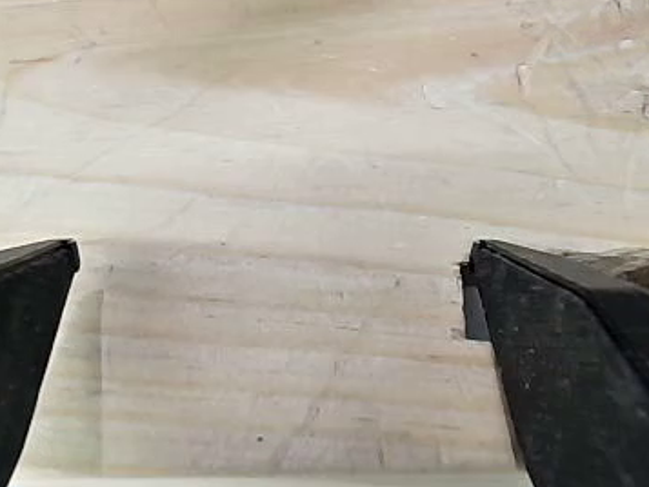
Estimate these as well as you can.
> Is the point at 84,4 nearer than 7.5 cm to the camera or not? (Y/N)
N
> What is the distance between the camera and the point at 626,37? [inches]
5.1 in
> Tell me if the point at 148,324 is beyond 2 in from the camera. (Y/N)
Y
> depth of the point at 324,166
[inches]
4.6 in
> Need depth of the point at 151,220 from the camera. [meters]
0.113 m
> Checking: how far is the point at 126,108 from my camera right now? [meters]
0.126 m
